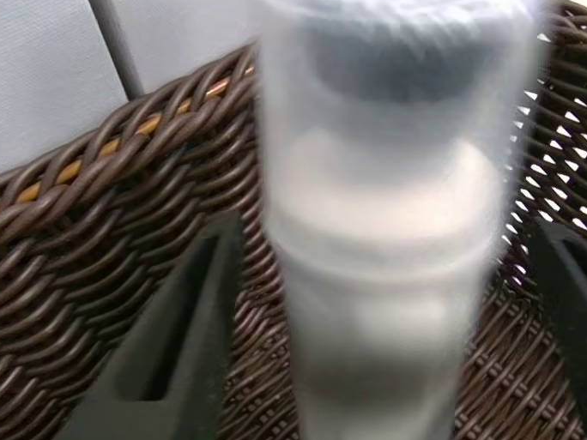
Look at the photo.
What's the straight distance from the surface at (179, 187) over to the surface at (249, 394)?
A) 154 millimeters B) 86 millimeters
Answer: B) 86 millimeters
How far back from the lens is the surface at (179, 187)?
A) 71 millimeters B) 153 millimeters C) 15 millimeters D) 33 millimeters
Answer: B) 153 millimeters
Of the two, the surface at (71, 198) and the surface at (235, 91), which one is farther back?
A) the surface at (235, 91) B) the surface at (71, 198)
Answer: A) the surface at (235, 91)
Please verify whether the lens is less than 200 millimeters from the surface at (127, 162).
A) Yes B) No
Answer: A) Yes
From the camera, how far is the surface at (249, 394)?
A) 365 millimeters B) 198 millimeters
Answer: B) 198 millimeters
